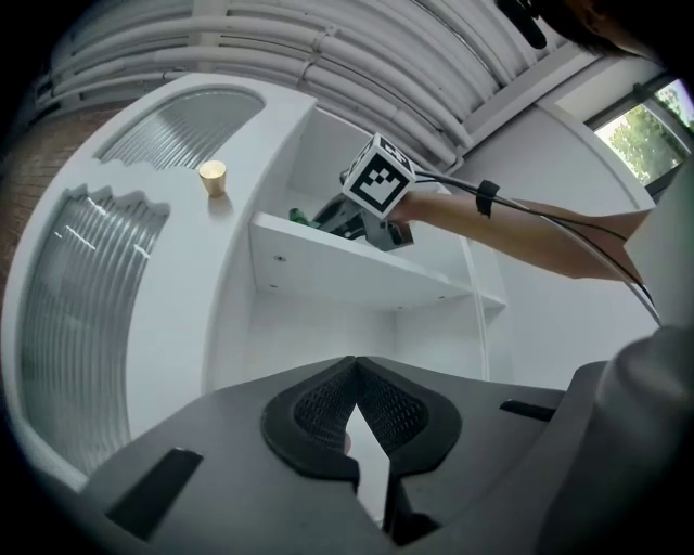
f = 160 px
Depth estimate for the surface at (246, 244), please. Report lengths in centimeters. approximately 14.0 cm
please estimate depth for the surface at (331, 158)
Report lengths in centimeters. approximately 35.8 cm
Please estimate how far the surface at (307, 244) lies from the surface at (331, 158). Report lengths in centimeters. approximately 32.9 cm
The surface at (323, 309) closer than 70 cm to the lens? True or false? true
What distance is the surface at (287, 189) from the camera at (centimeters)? approximately 43.0 cm
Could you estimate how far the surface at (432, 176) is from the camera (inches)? approximately 6.9 in
